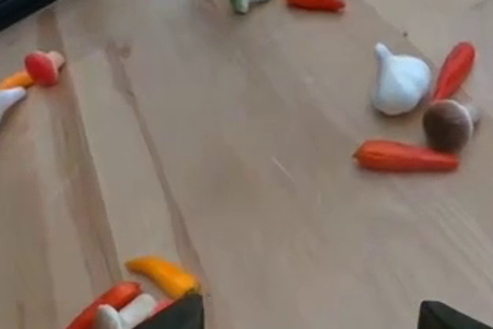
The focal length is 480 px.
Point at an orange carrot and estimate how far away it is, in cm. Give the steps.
Position in the image: (384, 154)
Endpoints: (354, 152), (458, 161)
Size in pixels = √((458 − 354)² + (161 − 152)²) = 104 px
Actual size ≈ 5.6 cm
Distance = focal length × actual size / size in pixels = 480 × 5.6 / 104 = 25.8 cm
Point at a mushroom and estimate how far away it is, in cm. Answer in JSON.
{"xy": [114, 322], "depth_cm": 24.6}
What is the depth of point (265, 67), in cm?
34.6
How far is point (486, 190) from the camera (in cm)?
24.7
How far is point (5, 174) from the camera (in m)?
0.373
